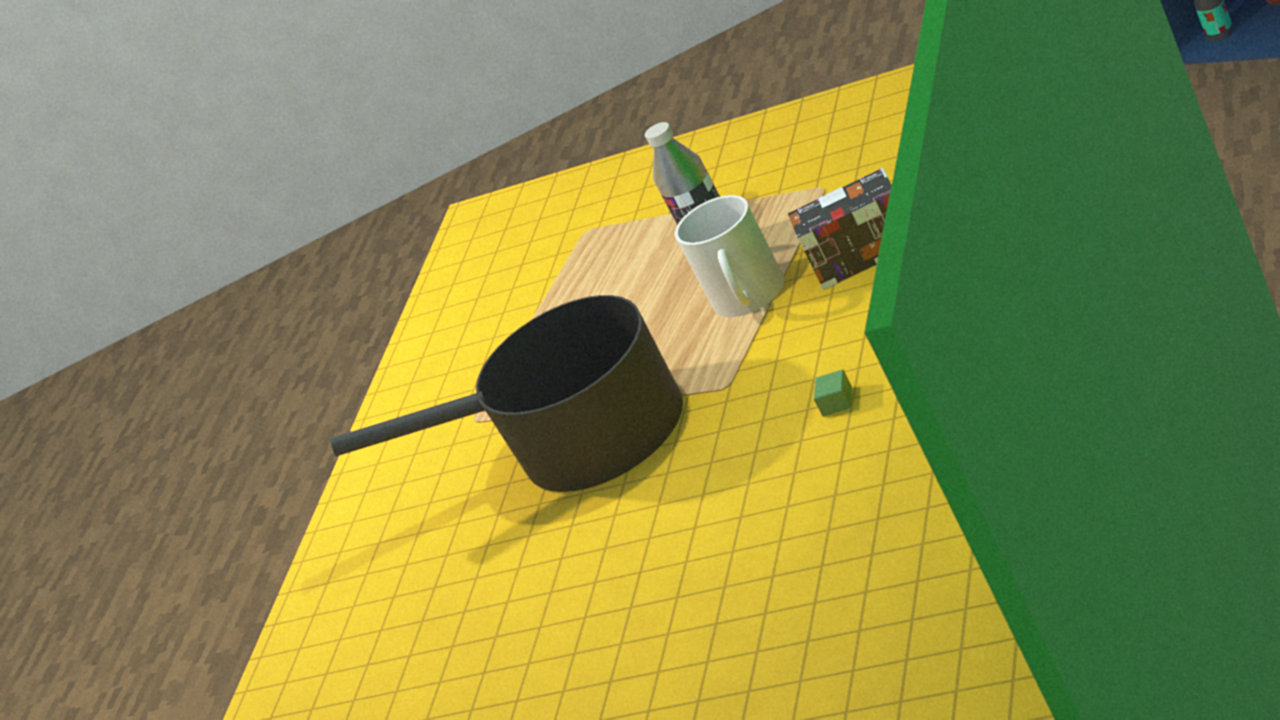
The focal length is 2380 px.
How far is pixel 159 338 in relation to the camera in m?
5.23

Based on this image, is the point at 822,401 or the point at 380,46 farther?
the point at 380,46

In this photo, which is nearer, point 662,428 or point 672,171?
point 662,428

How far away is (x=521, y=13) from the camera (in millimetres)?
5108

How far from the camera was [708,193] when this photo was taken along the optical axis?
2.77 meters

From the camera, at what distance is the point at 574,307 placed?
2665mm

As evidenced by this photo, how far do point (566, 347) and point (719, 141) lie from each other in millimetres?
504

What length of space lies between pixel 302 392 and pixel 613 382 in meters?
2.31

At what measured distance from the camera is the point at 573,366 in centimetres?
270.4

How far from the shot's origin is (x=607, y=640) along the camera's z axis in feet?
7.68

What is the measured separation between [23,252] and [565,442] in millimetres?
2953

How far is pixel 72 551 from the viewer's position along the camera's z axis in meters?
4.63

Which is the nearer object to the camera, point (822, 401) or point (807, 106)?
point (822, 401)

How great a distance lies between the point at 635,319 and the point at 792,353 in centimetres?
17.6

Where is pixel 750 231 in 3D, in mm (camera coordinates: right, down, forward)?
(124, -144, 2671)

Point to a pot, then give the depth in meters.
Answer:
[552, 373], 2.699 meters

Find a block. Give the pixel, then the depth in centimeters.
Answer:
(832, 392), 246.2 centimeters

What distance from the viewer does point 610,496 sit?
99.93 inches

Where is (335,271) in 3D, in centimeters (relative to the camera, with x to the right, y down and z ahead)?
(-65.2, -19.0, 510.7)
